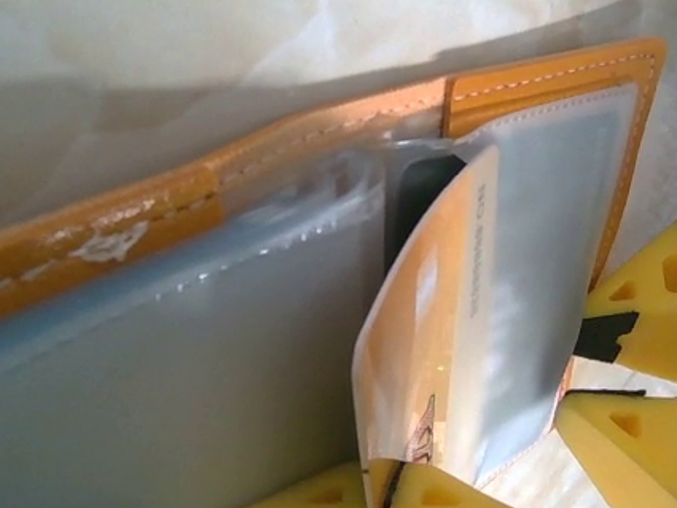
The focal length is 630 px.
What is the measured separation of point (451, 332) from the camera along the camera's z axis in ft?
0.327

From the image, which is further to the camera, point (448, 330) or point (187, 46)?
point (448, 330)

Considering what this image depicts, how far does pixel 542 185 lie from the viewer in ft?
0.357

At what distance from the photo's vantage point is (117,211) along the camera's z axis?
0.062 metres

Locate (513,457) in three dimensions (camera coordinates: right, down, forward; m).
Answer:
(0.044, 0.051, 0.152)

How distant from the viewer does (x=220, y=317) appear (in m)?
0.065

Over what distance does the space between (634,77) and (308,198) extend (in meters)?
0.078

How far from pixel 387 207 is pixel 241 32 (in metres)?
0.029

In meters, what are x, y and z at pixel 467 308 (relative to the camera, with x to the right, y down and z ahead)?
(0.022, 0.009, 0.104)

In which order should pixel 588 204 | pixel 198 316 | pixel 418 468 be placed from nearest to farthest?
1. pixel 198 316
2. pixel 418 468
3. pixel 588 204

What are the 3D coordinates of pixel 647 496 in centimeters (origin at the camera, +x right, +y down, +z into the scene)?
(6.0, 4.7, 11.7)

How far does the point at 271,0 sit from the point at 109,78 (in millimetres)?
20

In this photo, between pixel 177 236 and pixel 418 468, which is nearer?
pixel 177 236

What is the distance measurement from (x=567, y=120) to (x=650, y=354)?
0.073 metres

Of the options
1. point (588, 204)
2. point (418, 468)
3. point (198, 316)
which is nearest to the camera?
point (198, 316)

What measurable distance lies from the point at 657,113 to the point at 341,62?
100 mm

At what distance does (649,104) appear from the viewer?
0.127 m

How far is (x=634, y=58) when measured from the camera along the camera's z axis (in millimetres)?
114

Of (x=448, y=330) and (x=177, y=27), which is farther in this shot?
(x=448, y=330)

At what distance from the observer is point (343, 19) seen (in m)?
0.077

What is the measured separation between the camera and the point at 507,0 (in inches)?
3.72

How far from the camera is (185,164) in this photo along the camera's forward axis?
0.230 ft

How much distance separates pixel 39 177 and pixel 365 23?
0.139 ft
